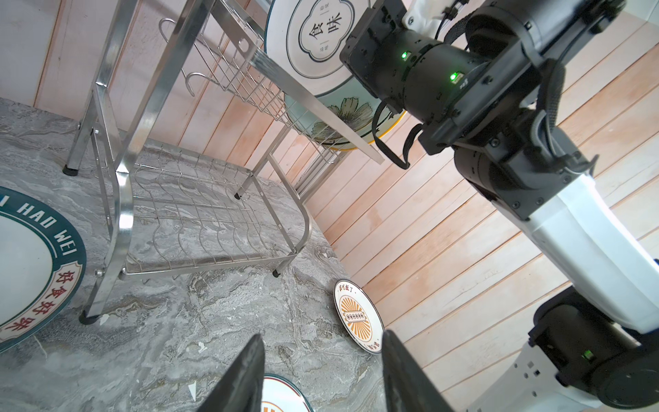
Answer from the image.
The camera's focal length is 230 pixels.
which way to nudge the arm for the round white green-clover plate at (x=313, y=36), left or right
Left, that's it.
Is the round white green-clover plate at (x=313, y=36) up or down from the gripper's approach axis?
It's up in the gripper's frame.
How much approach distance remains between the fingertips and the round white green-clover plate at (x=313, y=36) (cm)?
Roughly 32.0 cm.
